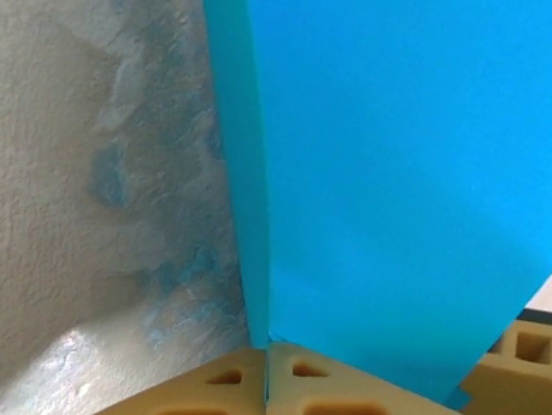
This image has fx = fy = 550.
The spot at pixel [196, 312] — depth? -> 0.116 metres.
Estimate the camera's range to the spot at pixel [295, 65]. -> 0.095 metres.
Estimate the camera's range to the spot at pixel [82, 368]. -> 0.099 metres.
